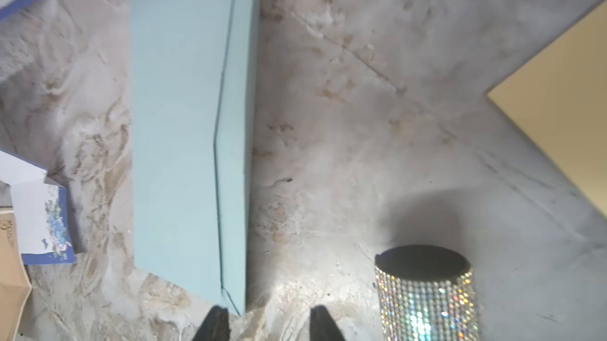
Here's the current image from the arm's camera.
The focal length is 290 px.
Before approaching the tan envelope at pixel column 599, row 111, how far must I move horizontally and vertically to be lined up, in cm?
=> right by 12.4; up by 5.2
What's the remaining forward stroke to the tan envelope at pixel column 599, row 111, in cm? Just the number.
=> 4.4
